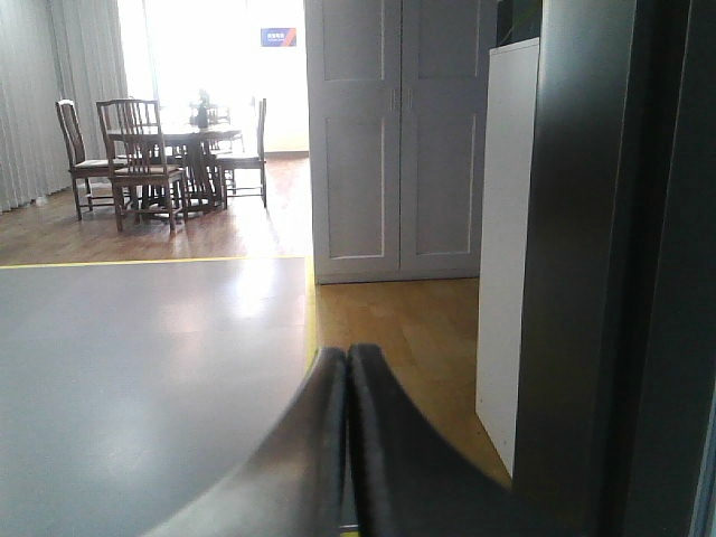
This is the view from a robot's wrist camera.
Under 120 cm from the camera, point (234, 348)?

No.

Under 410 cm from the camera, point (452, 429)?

Yes.

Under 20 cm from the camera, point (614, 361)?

No.

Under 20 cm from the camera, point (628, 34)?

No.

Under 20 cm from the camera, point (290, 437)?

Yes.

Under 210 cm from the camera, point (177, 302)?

No.

